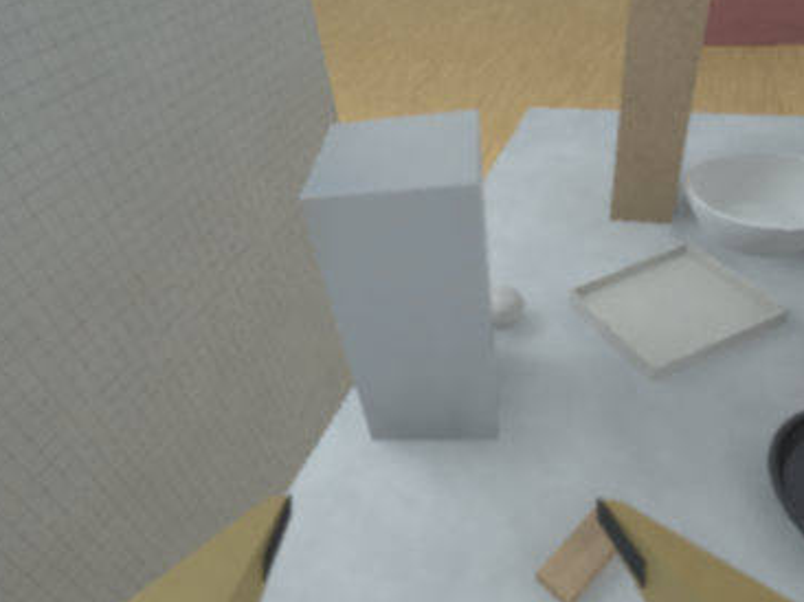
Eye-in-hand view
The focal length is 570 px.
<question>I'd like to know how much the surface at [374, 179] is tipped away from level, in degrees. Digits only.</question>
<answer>1</answer>
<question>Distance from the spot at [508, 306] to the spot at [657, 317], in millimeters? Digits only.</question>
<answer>101</answer>
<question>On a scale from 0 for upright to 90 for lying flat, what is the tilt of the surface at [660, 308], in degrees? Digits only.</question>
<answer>90</answer>
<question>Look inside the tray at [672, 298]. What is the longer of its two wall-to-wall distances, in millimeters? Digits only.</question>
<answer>99</answer>
